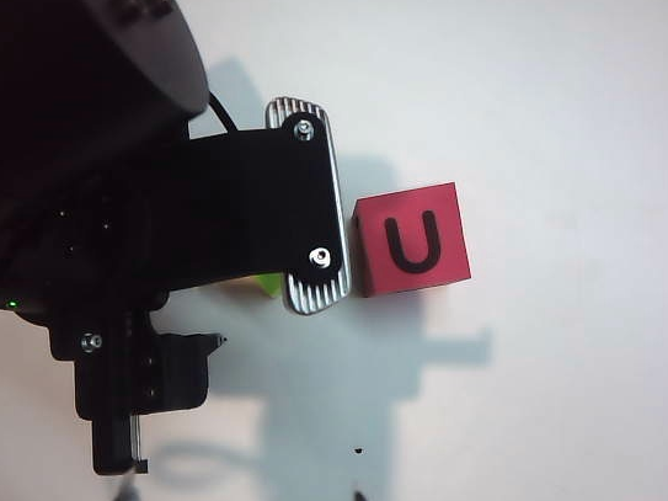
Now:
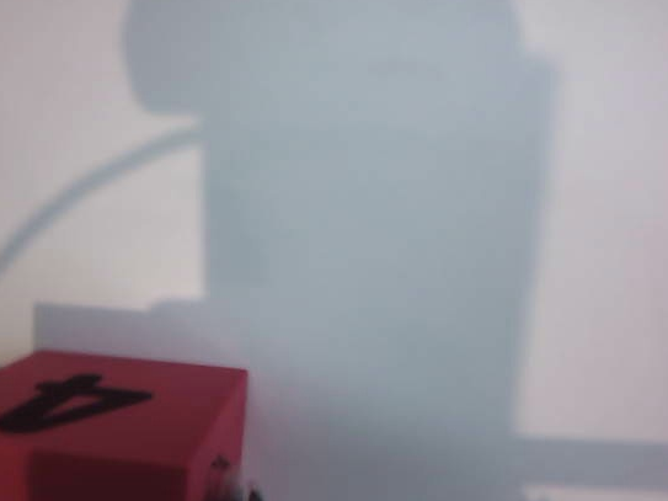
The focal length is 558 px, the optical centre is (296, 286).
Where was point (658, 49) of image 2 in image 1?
[579, 123]
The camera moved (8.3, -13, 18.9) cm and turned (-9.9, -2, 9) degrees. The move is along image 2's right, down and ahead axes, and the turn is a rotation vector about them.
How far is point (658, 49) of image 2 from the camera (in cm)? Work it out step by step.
In image 1: (579, 123)
Lens distortion: small
Corrected for the turn = (579, 123) rotated by (9.9, 2, -9) degrees = (587, -42)
Shift in y = -42 - 49 = -91 px
Pixels from centre = -42 - 286 = -328 px
Depth = (focal length × move down - pixels from centre × move ahead) / shift = (558 × (-13) - (-328) × 18.9) / (-91) = (-7254 - (-6199.2)) / (-91) = -1054.8 / (-91) = 11.6 cm
